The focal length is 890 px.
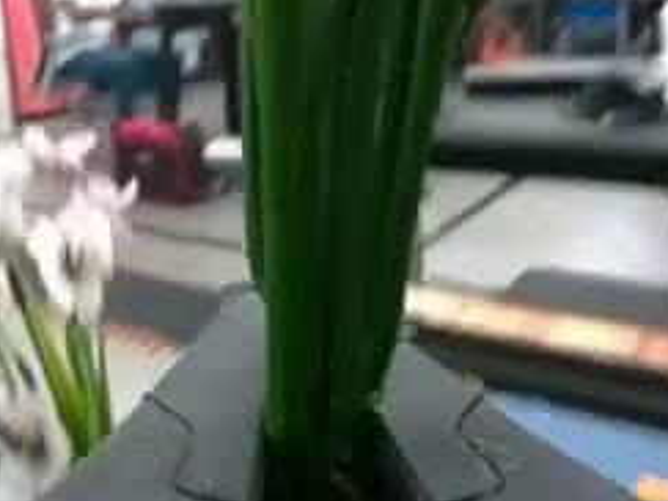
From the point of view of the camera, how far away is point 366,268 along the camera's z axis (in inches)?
3.04

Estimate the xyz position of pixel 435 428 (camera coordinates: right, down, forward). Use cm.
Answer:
(0.7, 1.4, 7.2)

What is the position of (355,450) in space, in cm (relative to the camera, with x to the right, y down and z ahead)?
(0.1, 1.6, 7.7)

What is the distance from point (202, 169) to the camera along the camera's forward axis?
4.24 m

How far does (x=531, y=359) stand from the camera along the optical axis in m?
0.81

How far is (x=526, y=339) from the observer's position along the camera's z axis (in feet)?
2.75

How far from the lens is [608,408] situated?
2.398ft

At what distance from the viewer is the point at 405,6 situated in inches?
2.74

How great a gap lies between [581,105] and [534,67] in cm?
20.4

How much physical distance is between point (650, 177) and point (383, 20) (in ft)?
3.27

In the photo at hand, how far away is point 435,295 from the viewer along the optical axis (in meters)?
0.94

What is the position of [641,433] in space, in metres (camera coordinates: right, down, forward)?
(0.221, 0.132, 0.705)

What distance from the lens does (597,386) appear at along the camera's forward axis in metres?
0.76

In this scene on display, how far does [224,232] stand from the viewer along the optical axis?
385.8cm
